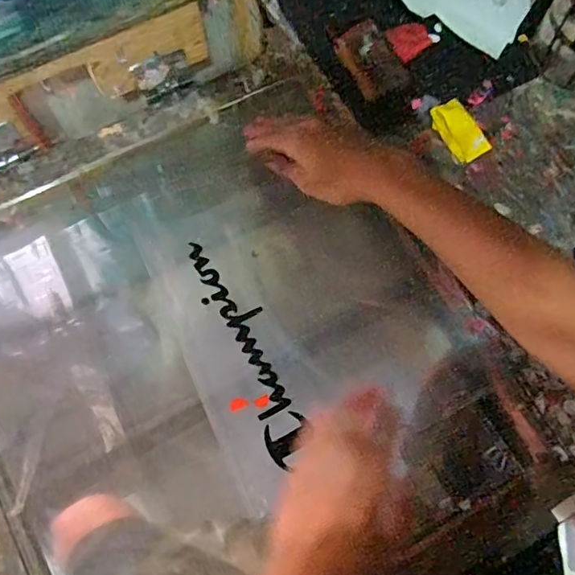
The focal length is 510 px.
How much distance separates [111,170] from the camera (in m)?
0.588

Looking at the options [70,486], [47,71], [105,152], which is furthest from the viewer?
[105,152]

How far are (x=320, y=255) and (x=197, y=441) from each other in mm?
234

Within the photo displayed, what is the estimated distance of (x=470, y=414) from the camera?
50.2cm

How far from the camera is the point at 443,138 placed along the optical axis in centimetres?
60.3

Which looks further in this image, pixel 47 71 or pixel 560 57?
pixel 560 57

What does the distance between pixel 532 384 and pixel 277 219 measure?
0.318 m

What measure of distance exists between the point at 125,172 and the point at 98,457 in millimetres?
311

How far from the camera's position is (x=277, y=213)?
1.864 feet

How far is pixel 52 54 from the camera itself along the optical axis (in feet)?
1.715

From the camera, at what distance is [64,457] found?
0.481m

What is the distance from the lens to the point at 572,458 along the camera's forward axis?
0.485 metres

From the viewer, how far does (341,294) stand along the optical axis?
549 mm

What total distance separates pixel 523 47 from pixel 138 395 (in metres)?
0.612

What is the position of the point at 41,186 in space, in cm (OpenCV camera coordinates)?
(-27.2, -11.0, 58.0)

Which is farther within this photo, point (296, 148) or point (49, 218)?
point (49, 218)

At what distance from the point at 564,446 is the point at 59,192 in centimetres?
59.3

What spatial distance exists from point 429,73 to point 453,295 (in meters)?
0.283

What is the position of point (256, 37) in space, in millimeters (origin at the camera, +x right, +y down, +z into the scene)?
(-44, -348, 755)

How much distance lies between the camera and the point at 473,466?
1.596 ft

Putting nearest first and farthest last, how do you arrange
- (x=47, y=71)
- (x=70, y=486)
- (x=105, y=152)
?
(x=70, y=486) < (x=47, y=71) < (x=105, y=152)

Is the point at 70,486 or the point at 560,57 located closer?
the point at 70,486

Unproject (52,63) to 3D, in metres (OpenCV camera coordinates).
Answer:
(-0.235, -0.222, 0.536)
